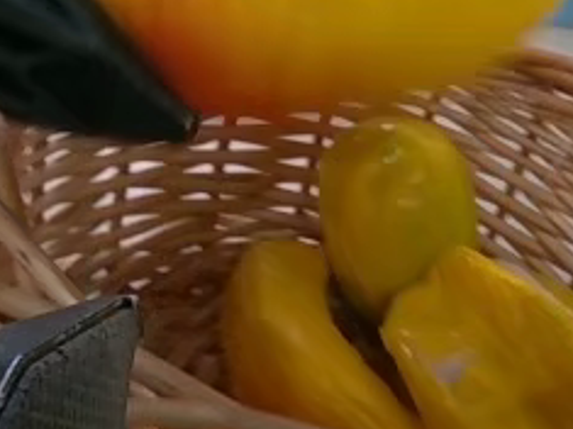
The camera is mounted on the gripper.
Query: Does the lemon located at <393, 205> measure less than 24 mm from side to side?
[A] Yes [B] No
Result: [B] No
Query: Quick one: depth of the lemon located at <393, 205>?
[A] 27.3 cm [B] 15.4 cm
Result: [A] 27.3 cm
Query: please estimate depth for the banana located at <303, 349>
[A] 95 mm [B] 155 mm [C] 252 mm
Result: [C] 252 mm
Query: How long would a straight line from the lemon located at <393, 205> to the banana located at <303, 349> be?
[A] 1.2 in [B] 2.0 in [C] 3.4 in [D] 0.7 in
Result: [B] 2.0 in
